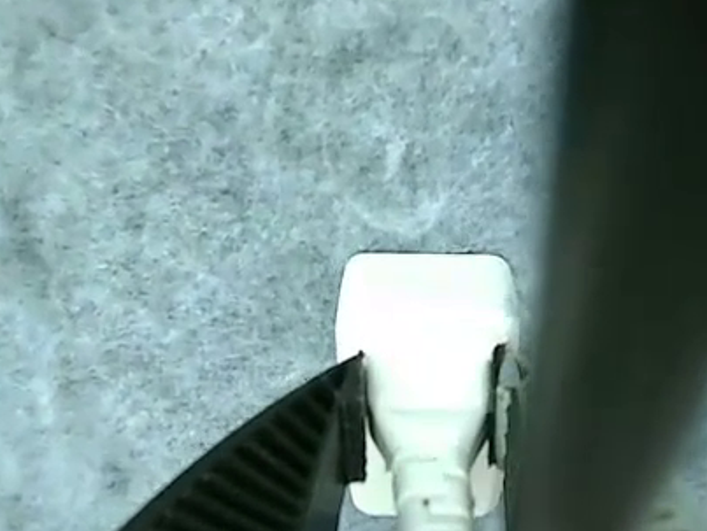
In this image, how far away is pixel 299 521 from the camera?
98 mm

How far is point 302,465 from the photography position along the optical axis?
0.106 metres

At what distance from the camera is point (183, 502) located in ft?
0.311

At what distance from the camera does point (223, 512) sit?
0.313 feet

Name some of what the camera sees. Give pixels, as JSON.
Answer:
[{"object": "white two-prong plug", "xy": [428, 347]}, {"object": "thick black cable", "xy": [683, 198]}]
